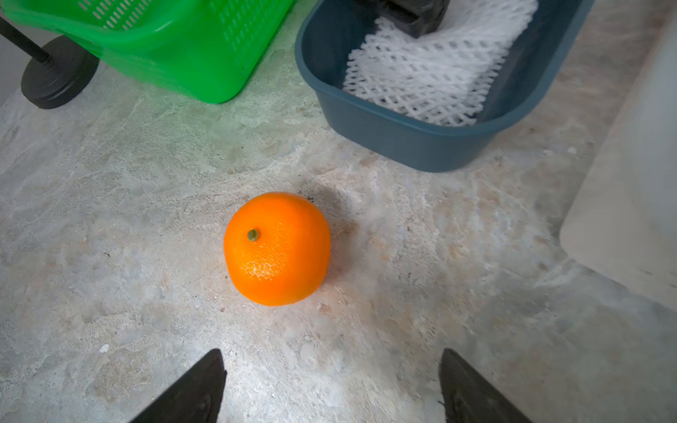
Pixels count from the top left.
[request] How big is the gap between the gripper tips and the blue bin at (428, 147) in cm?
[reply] 13.1 centimeters
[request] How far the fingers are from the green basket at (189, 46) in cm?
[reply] 24.5 centimeters
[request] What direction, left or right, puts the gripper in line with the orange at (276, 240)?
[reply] left
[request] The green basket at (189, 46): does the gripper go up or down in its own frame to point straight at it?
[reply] up
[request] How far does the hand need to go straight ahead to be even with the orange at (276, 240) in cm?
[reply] 6.5 centimeters
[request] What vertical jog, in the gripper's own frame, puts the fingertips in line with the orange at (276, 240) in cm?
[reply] up: 1.3 centimeters
